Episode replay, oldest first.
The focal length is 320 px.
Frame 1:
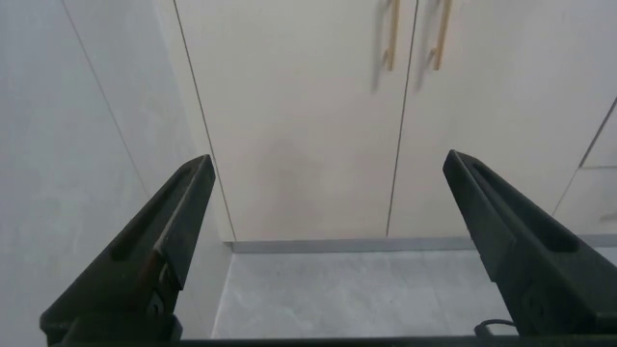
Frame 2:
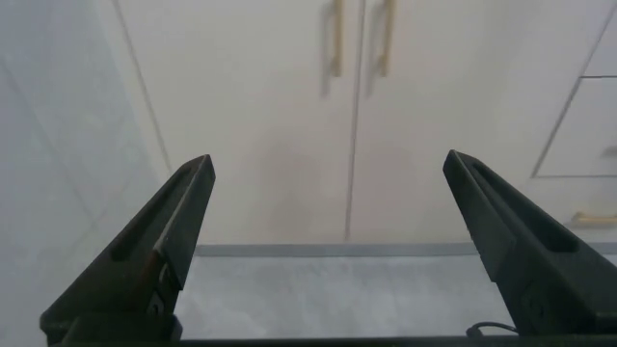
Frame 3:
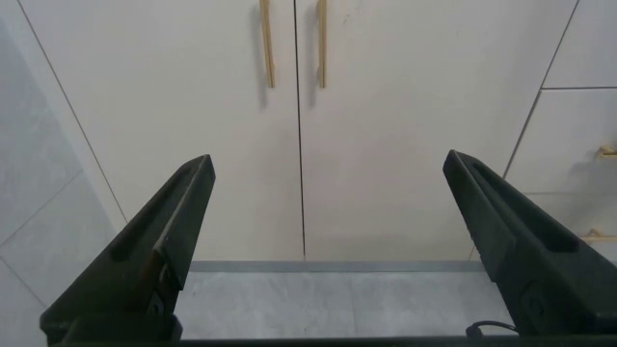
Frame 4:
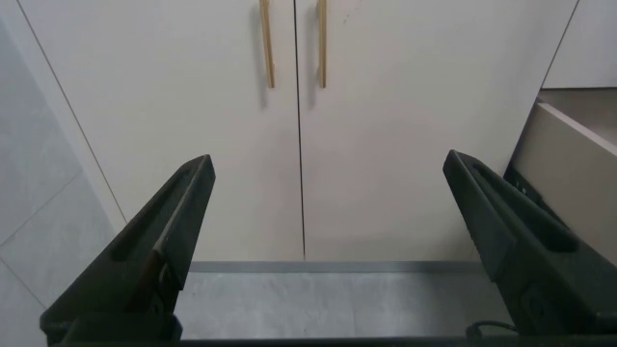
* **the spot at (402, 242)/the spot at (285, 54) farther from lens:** the spot at (402, 242)
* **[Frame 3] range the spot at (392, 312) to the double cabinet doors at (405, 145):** 0.427 m
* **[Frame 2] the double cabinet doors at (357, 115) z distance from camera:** 0.586 m
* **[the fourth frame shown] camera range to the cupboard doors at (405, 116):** 0.519 m
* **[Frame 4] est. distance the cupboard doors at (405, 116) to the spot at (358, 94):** 0.089 m
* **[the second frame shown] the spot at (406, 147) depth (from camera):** 0.626 m
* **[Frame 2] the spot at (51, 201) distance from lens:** 0.420 m
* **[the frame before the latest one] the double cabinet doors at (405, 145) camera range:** 0.553 m
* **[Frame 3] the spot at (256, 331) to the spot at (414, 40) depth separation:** 0.272 m
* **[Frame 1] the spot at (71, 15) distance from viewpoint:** 0.347 m
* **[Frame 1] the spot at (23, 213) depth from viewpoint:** 0.287 m
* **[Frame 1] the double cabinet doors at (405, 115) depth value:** 0.598 m
